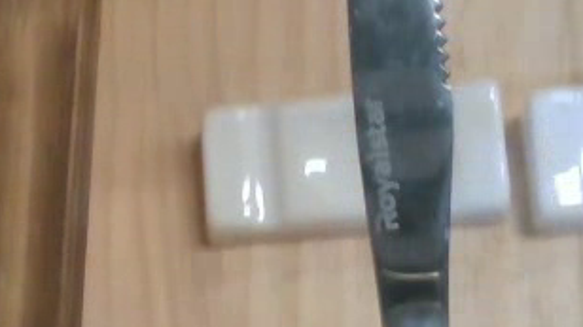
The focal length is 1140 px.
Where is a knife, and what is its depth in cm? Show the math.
Pixel: (396, 27)
Edges: (354, 102), (448, 93)
Apparent size = sqrt((448 - 354)^2 + (102 - 93)^2) = 94 px
Real size ≈ 1.4 cm
Depth = focal length * real size / apparent size = 1140 * 1.4 / 94 = 17.0 cm
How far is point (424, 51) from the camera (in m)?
0.17
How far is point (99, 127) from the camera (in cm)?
42.1
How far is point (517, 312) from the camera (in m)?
0.38
